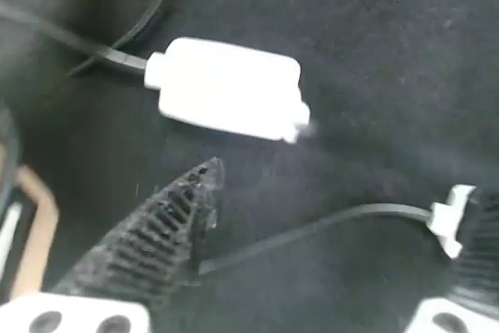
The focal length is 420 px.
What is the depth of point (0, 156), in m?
0.174
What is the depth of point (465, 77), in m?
0.163
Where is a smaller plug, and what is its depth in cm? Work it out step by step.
Location: (446, 216)
Edges: (441, 246), (454, 185)
Apparent span = √((454 − 441)² + (246 − 185)²) = 62 px
Real span ≈ 2.7 cm
Depth = focal length × real span / apparent span = 420 × 2.7 / 62 = 18.3 cm
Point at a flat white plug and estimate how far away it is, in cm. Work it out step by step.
Location: (228, 88)
Edges: (144, 71), (303, 102)
Apparent span = √((303 − 144)² + (102 − 71)²) = 162 px
Real span ≈ 6.3 cm
Depth = focal length × real span / apparent span = 420 × 6.3 / 162 = 16.3 cm
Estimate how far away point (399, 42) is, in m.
0.161
